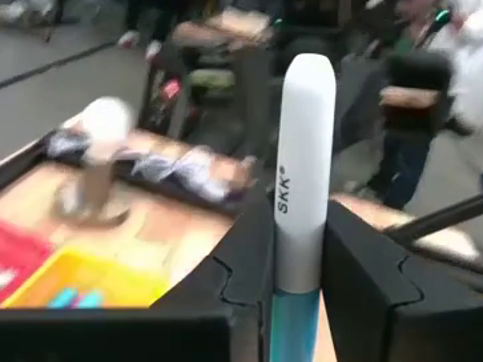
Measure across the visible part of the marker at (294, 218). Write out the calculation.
Actual size ≈ 1.1 cm
Endpoints: (274, 217), (324, 220)
Size in the image = √((324 − 274)² + (220 − 217)²) = 50 px
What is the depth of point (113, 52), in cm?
416.4
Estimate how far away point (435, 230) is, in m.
0.609
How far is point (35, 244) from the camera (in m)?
0.407
